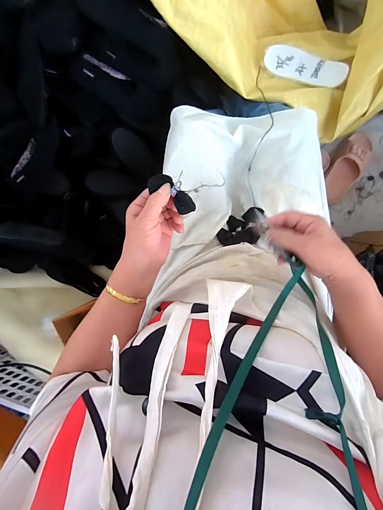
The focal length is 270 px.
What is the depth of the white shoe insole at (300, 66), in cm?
63.4
